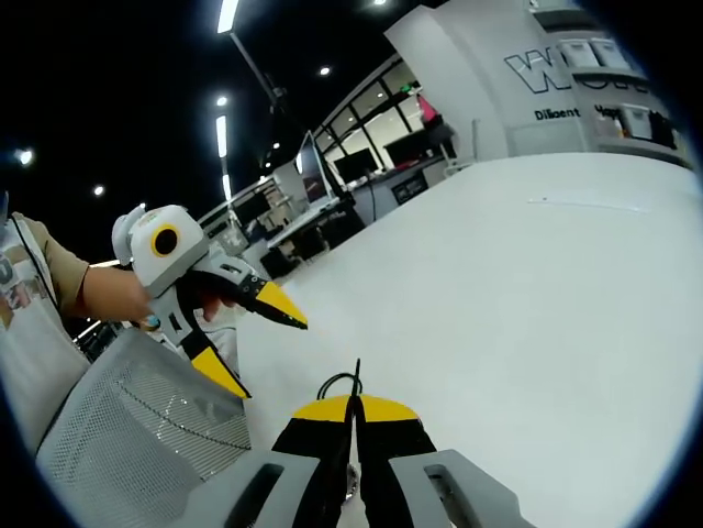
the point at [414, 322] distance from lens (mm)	243
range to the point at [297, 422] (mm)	71
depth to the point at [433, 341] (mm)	208
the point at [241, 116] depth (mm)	2269
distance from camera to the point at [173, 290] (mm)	160
